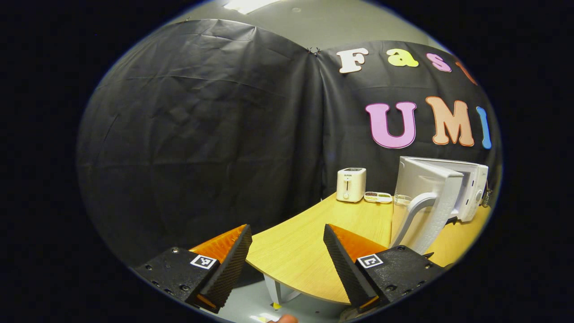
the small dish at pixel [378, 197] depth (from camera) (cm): 59
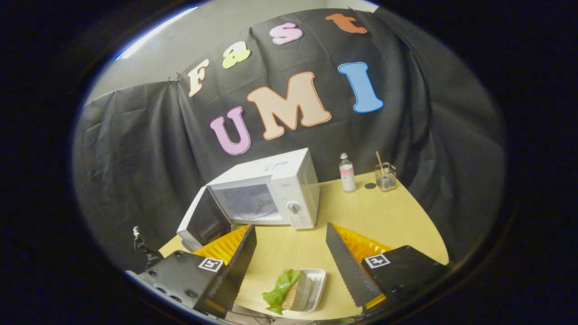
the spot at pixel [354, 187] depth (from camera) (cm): 64
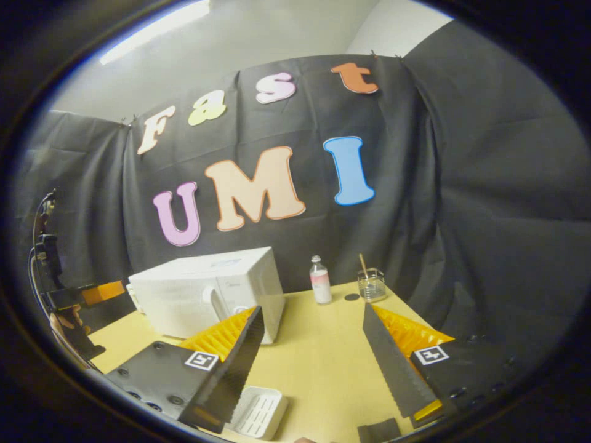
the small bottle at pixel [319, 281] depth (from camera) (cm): 65
